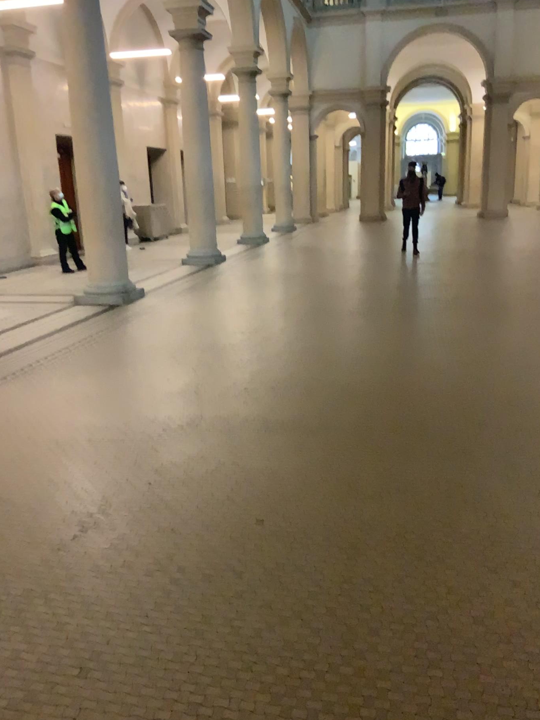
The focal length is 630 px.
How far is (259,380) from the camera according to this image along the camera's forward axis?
4969 millimetres

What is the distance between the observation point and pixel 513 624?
2.21m

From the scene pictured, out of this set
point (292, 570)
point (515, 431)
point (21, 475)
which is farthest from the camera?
point (515, 431)

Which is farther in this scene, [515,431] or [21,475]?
[515,431]

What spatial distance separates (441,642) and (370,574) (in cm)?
43

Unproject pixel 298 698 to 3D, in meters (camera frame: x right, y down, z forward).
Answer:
(0.09, 1.03, 1.94)

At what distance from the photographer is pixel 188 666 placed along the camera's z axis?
6.82 ft

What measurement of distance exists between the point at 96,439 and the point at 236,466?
985mm

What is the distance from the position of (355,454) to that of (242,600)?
1.41m

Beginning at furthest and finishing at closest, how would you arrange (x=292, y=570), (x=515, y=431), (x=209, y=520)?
(x=515, y=431) > (x=209, y=520) > (x=292, y=570)

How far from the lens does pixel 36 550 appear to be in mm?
2757

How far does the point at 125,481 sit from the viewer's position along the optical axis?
11.1 feet

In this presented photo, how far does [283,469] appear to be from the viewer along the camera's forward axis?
11.4 feet

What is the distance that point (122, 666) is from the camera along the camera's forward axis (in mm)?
2085

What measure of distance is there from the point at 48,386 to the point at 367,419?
98.9 inches

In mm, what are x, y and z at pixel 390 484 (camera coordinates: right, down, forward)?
(616, 635, 3242)

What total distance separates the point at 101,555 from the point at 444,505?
157cm

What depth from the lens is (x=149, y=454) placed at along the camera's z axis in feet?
12.2

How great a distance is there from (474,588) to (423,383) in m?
2.44

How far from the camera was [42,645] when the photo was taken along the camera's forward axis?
2185 millimetres

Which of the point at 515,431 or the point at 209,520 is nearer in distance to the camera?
the point at 209,520

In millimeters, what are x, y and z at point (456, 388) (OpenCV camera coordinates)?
(1343, 211, 4570)
